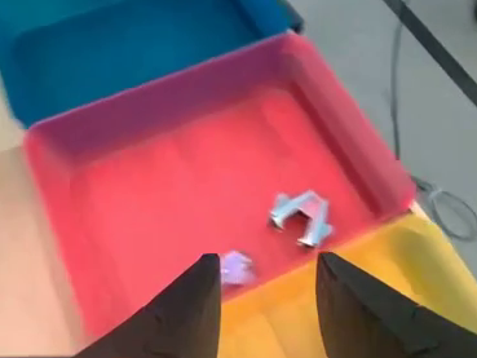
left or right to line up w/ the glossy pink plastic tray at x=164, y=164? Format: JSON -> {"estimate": "left"}
